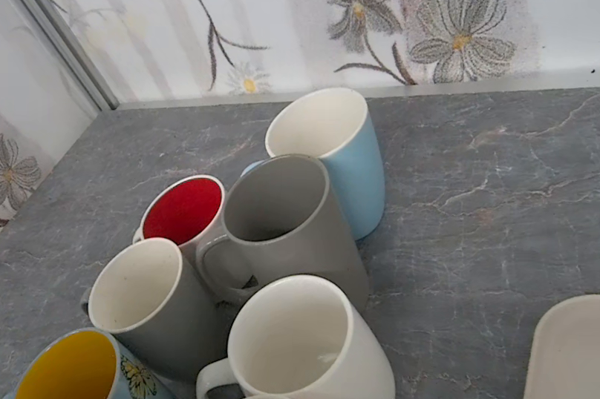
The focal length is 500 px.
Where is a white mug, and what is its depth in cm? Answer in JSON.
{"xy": [304, 348], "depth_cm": 34.7}
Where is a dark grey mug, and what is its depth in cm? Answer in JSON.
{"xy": [318, 249], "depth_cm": 33.3}
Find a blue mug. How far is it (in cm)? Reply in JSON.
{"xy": [323, 125], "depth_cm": 42.0}
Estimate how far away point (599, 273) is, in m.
0.334
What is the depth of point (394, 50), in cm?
56.0
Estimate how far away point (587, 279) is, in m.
0.335
